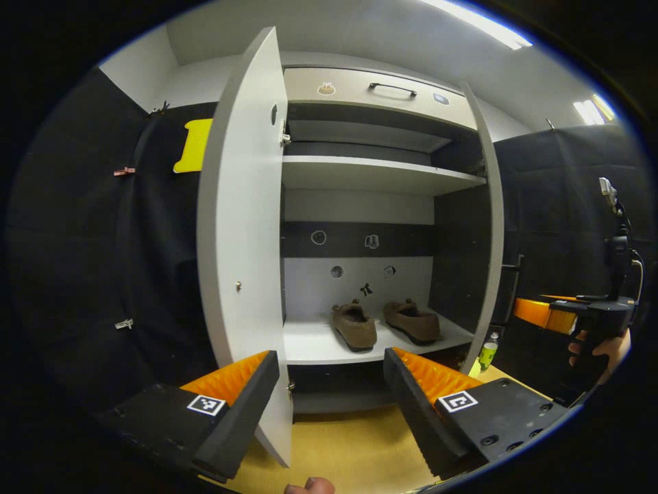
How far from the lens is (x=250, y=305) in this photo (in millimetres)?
199

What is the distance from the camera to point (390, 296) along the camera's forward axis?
704mm

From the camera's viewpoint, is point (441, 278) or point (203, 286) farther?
point (441, 278)

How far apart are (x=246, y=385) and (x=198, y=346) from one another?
961 mm

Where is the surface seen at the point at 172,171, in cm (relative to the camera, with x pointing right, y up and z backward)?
(-69.6, 38.3, -73.8)

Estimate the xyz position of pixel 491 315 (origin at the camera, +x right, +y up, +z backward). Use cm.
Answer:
(38.6, -18.4, -39.1)

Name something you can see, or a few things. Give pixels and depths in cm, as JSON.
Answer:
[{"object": "handle", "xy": [391, 88], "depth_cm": 39.1}]

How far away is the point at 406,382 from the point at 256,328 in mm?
169

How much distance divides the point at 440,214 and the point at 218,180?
0.703 meters

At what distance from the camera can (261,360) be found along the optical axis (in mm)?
123

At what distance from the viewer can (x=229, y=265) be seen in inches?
5.89

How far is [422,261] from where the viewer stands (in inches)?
28.02

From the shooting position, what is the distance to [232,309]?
5.83 inches

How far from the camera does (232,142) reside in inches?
5.39

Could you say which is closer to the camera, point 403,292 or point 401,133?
point 401,133

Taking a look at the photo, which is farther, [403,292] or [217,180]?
[403,292]

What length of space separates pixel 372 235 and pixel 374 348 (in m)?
0.392

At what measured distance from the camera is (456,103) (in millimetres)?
416
